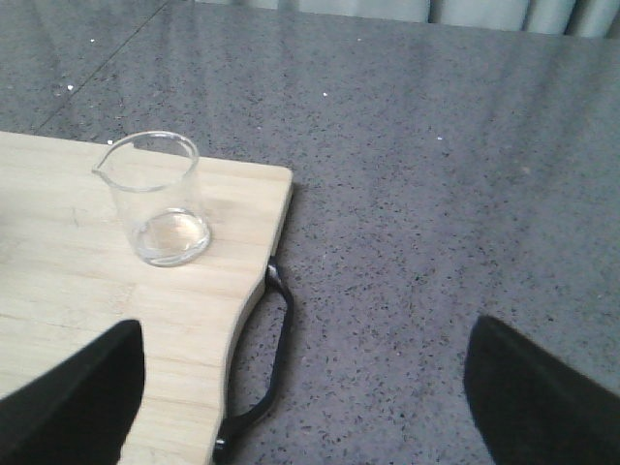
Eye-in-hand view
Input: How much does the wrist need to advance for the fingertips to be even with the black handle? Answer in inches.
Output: 2.6 inches in the pointing direction.
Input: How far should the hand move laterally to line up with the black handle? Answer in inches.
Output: Roughly 1.4 inches left for the black handle.
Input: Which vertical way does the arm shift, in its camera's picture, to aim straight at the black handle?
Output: Move the hand down.
